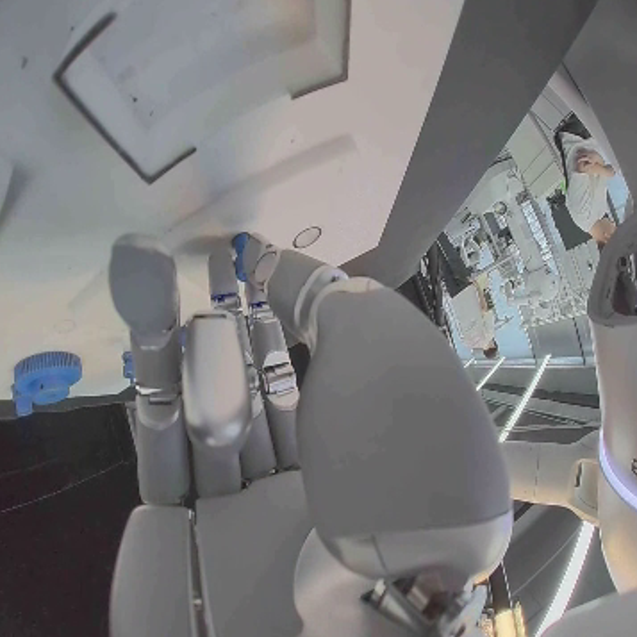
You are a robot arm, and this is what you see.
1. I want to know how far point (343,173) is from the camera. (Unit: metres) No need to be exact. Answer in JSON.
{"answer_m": 0.13}
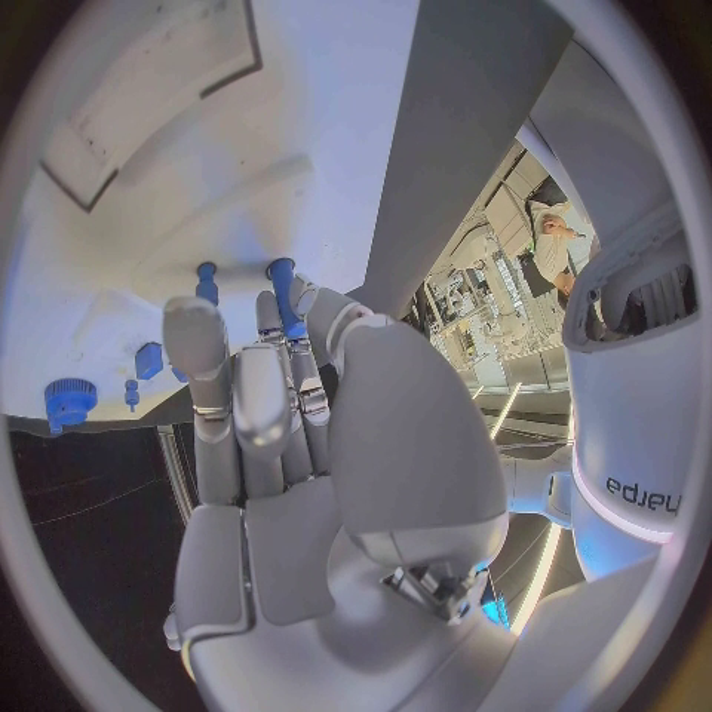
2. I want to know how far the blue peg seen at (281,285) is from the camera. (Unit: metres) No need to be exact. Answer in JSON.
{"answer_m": 0.13}
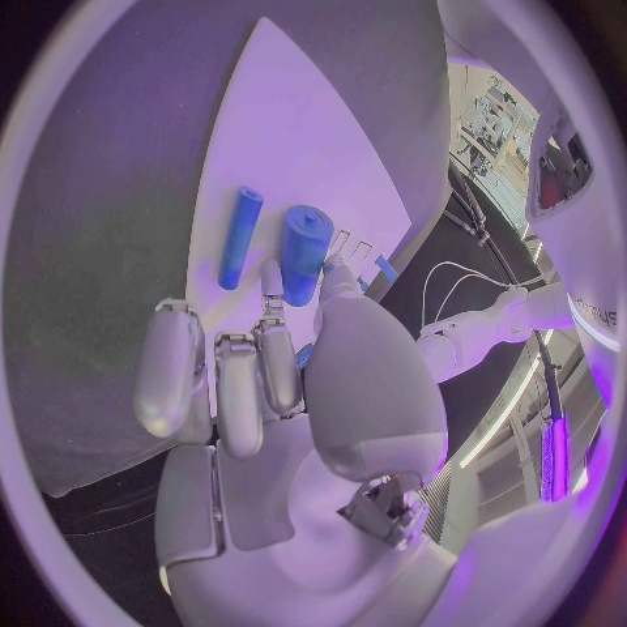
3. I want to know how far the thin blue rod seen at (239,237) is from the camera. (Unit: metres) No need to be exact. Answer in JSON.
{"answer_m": 0.08}
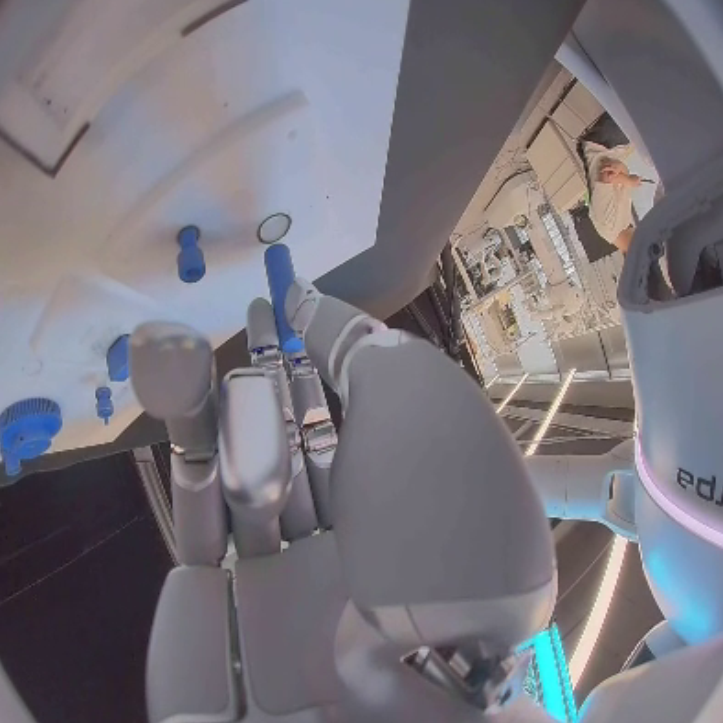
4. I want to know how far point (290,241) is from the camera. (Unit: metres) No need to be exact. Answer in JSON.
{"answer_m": 0.16}
